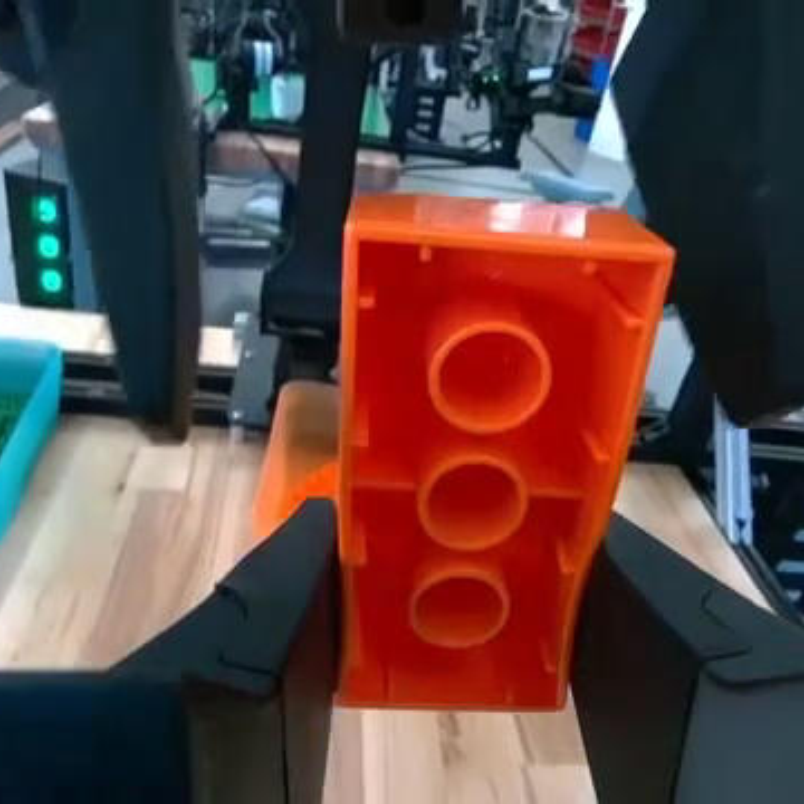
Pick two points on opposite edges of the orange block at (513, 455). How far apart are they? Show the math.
True span: about 3.2 cm
Opposite edges: (340, 449), (624, 460)
Apparent span = sqrt((624 - 340)^2 + (460 - 449)^2) = 284 px
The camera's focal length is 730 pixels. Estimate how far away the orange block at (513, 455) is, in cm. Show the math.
Distance from the camera = focal length * true span / apparent span = 730 * 3.2 / 284 = 8.2 cm
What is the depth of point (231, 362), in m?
0.72
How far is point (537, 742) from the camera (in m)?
0.42
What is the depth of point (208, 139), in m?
1.56
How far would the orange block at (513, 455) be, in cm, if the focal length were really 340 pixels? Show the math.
Distance from the camera = focal length * true span / apparent span = 340 * 3.2 / 284 = 3.8 cm
